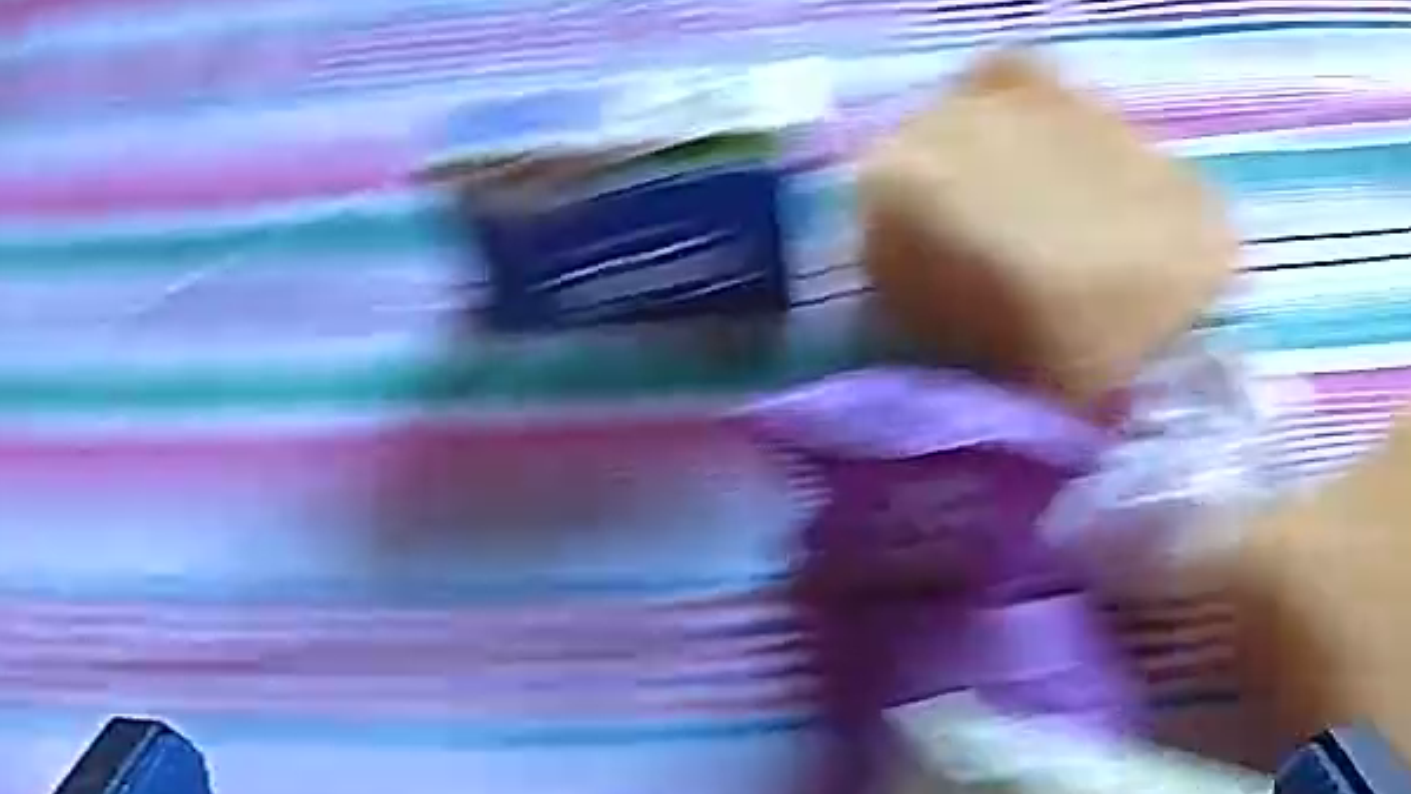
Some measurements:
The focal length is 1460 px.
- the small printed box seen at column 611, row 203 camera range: 11 inches
